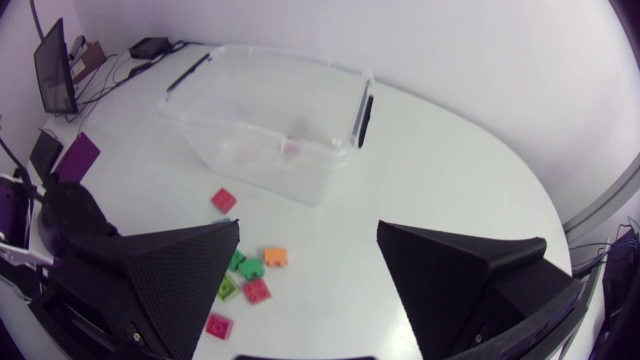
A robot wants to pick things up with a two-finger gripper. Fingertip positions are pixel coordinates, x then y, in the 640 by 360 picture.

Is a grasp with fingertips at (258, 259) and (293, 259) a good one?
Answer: No

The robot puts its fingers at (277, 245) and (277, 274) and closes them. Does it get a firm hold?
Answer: Yes

